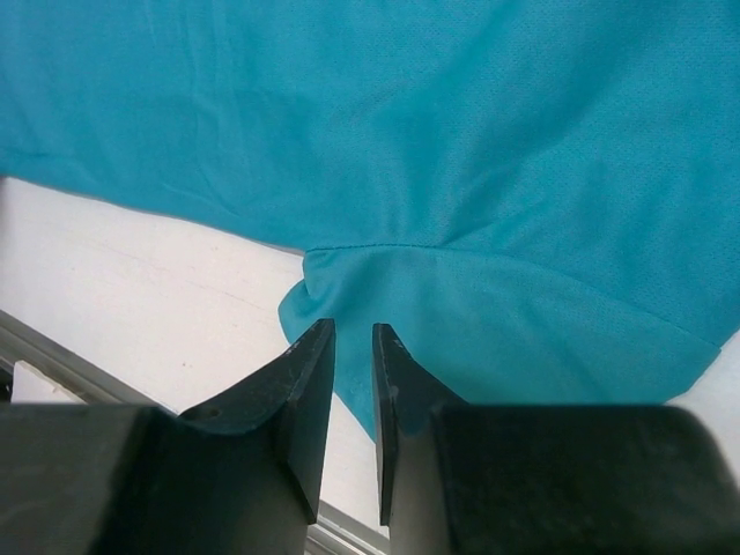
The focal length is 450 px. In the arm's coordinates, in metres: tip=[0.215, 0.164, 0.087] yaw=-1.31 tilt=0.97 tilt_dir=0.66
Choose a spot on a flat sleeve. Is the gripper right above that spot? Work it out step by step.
Flat sleeve: pixel (486, 335)
Going straight down, the gripper lands at: (435, 317)
Gap right in the image ≈ 0.024 m
Gap up in the image ≈ -0.007 m
Image right, in the arm's axes = (cos(yaw), sin(yaw)) = (cos(-1.31), sin(-1.31)) = (0.258, -0.966)
Image up, in the arm's axes = (-sin(yaw), cos(yaw)) = (0.966, 0.258)
Move = gap right × image right + gap up × image up = 0.024 × (0.258, -0.966) + (-0.007) × (0.966, 0.258) = (-0.001, -0.025) m
Target = tip + move = (0.215, 0.164) + (-0.001, -0.025) = (0.214, 0.139) m
Length of the move = √((-0.001)² + (-0.025)²) = 0.025 m
Lined up (within 0.02 m)? 0.025 ≥ 0.02, so no
